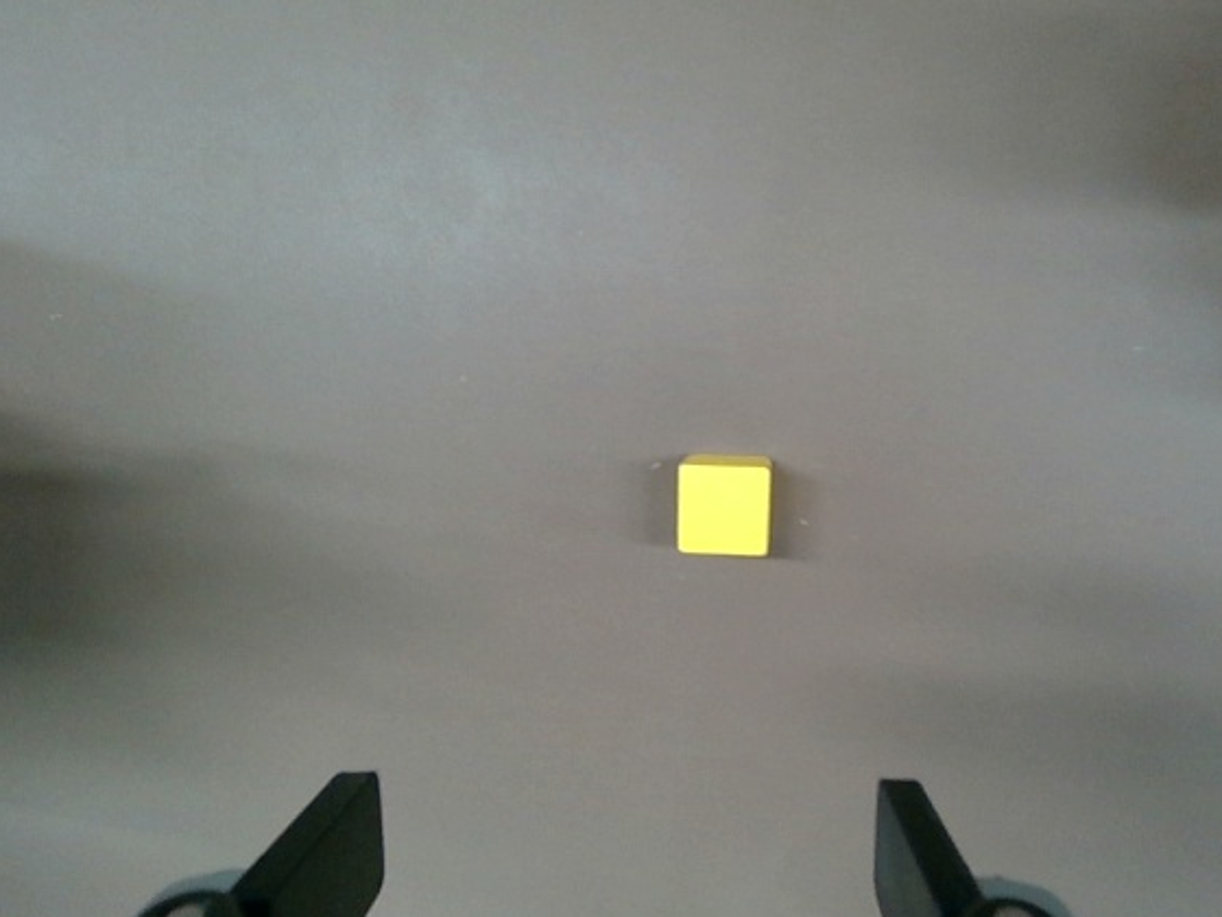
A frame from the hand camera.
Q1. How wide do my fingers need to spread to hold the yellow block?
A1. 2.0 inches

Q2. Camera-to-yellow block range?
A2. 19.1 inches

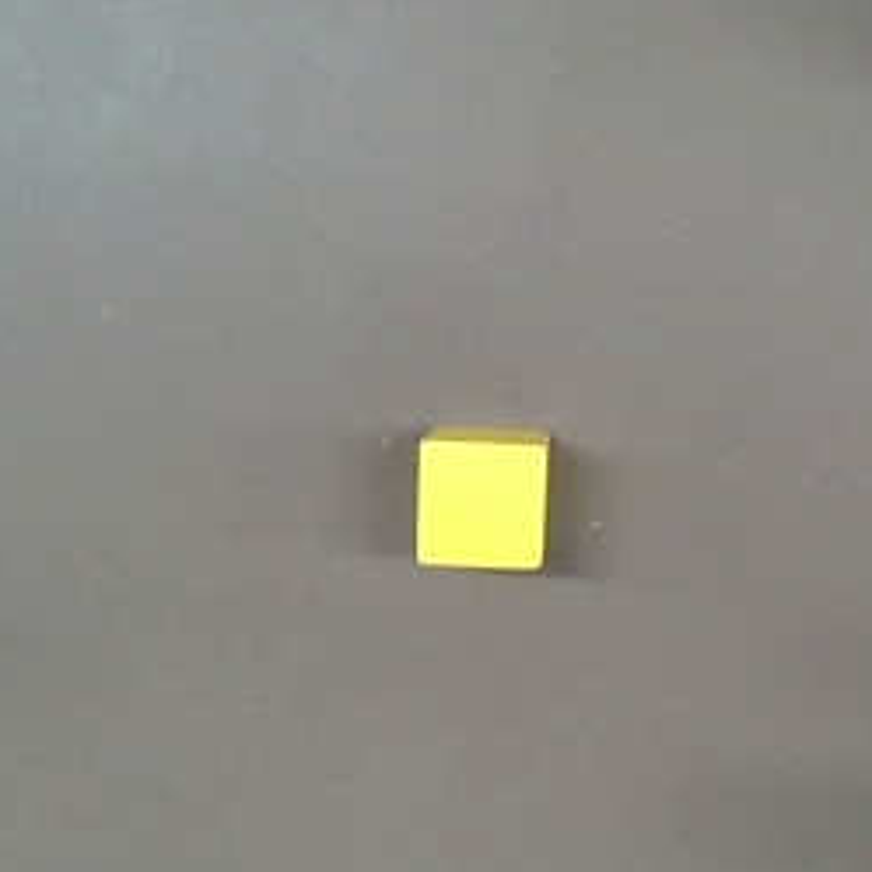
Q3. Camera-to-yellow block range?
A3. 21.8 inches

